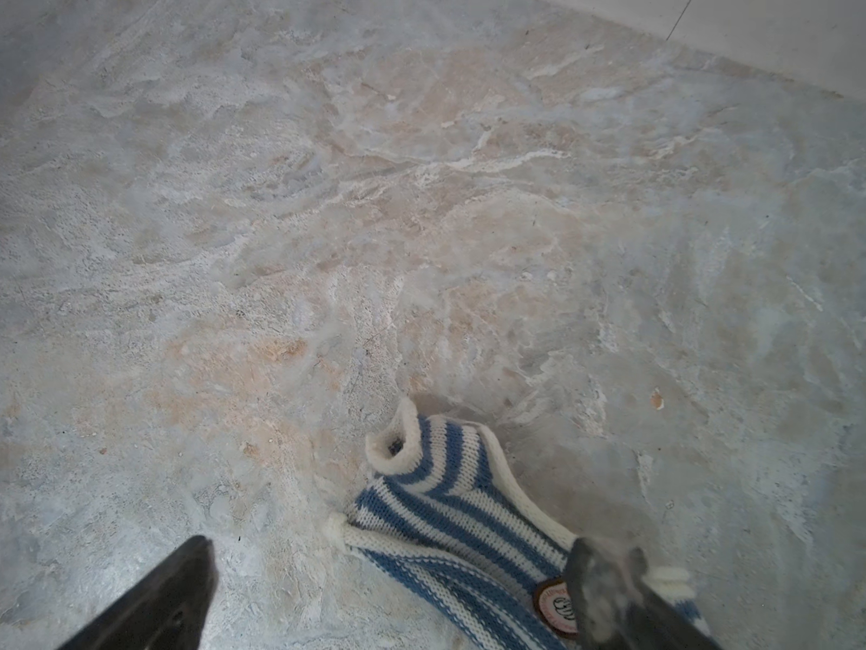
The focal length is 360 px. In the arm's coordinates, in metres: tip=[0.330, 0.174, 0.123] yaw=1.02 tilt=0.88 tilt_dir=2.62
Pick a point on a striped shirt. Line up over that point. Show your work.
Striped shirt: at (444, 507)
Going straight down, the gripper lands at: (385, 541)
Error right in the image ≈ 0.030 m
Error up in the image ≈ 0.014 m
Image right, in the arm's axes = (cos(yaw), sin(yaw)) = (cos(1.02), sin(1.02)) = (0.523, 0.852)
Image up, in the arm's axes = (-sin(yaw), cos(yaw)) = (-0.852, 0.523)
Move = error right × image right + error up × image up = 0.030 × (0.523, 0.852) + 0.014 × (-0.852, 0.523) = (0.004, 0.033) m
New position = tip + move = (0.330, 0.174) + (0.004, 0.033) = (0.334, 0.207) m
Length of the move = √(0.004² + 0.033²) = 0.033 m
Lined up before the move (within 0.02 m)? 0.033 ≥ 0.02, so no
